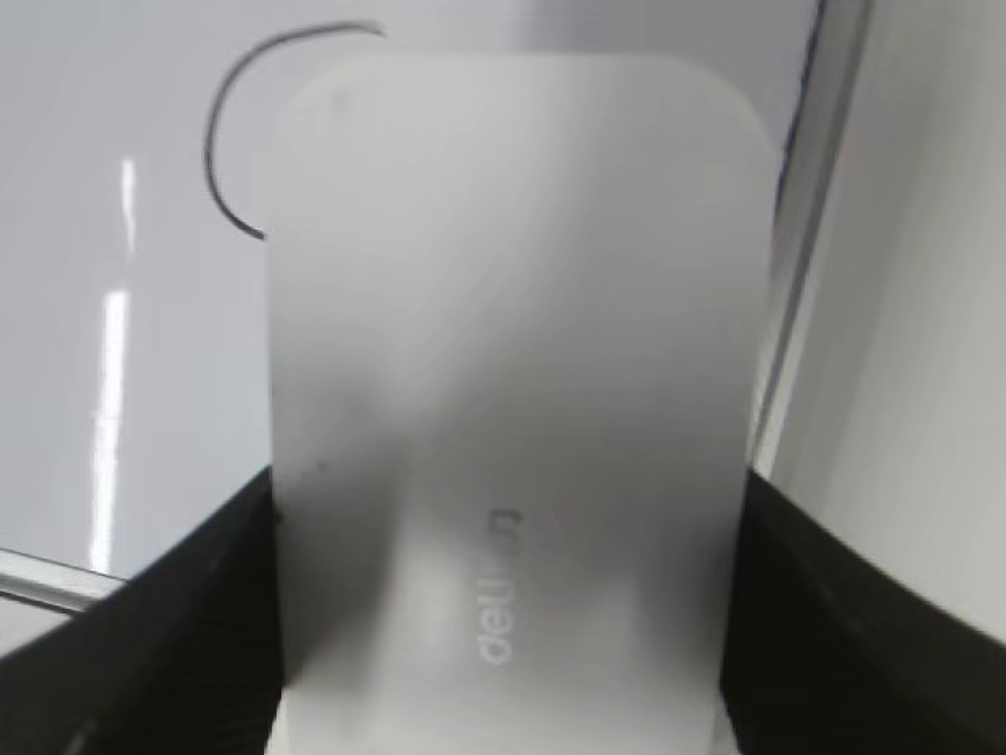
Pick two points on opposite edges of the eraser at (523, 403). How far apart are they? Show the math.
Real size ≈ 5.9 cm
Edge pixels: (272, 403), (750, 403)
Apparent size = 750 - 272 = 478 px
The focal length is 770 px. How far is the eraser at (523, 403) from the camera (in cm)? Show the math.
Depth = focal length * real size / apparent size = 770 * 5.9 / 478 = 9.5 cm
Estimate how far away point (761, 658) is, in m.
0.092
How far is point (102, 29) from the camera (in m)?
0.262
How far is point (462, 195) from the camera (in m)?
0.090
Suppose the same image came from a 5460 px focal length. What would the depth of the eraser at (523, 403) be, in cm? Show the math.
Depth = focal length * real size / apparent size = 5460 * 5.9 / 478 = 67.4 cm
